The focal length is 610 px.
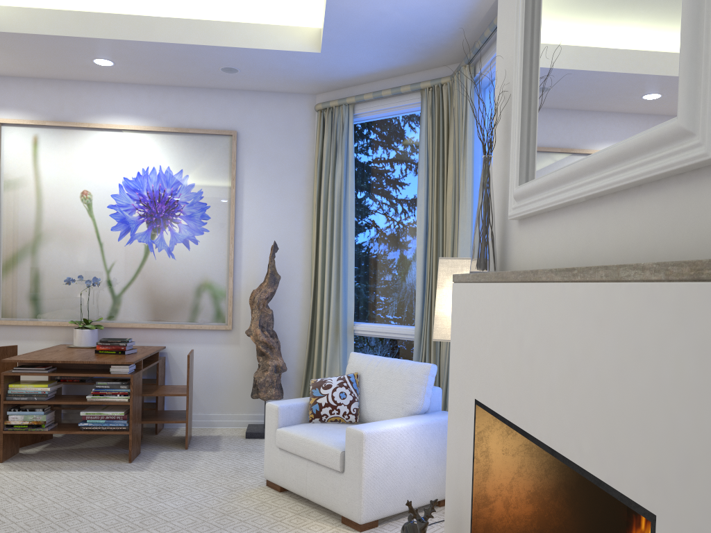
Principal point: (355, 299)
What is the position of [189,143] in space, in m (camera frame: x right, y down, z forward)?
(-1.21, -1.14, 4.49)

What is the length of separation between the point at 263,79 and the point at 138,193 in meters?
1.22

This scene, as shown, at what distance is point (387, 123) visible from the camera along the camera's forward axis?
168 inches

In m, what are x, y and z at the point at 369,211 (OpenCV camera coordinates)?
(0.10, -0.63, 4.37)

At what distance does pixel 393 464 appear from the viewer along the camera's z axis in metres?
2.80

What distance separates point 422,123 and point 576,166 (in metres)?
2.84

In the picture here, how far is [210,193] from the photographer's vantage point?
4.51 m

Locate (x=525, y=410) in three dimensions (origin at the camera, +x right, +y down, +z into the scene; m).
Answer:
(0.37, 0.24, 1.34)

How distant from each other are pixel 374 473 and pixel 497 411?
133 centimetres

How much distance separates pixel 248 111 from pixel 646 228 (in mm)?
3906

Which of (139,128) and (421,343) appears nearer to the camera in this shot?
(421,343)

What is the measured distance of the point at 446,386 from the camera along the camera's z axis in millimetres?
3736

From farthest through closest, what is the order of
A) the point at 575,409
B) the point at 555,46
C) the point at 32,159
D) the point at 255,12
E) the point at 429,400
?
1. the point at 32,159
2. the point at 255,12
3. the point at 429,400
4. the point at 555,46
5. the point at 575,409

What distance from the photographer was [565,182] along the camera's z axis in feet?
4.42

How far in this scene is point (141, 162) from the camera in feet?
14.6

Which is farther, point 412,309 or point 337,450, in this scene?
point 412,309

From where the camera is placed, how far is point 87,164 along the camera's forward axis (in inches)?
174

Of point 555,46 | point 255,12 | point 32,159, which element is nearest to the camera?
point 555,46

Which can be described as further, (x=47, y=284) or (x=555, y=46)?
(x=47, y=284)

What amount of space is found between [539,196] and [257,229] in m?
3.30

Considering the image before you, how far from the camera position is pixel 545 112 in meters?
1.51

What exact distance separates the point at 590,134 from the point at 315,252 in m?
3.31

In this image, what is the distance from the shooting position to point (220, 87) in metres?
4.48
